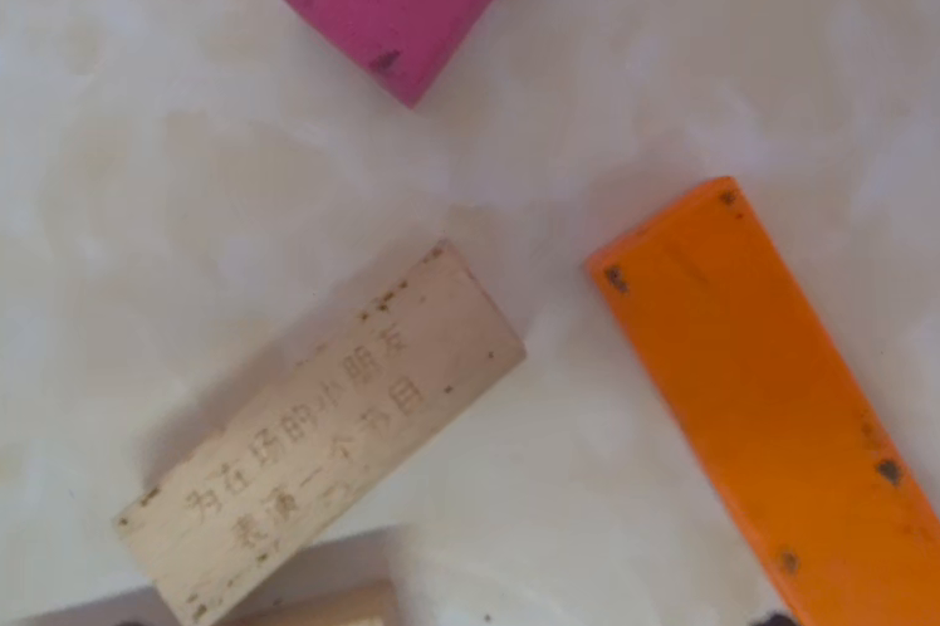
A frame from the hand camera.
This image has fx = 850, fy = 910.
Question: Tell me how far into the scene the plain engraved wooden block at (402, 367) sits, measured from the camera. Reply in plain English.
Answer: I'd say 5.8 inches.

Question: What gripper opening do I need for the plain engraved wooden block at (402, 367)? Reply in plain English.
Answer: It's about 0.9 inches across.

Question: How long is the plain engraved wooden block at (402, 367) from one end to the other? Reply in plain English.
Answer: It measures roughly 3.0 inches.

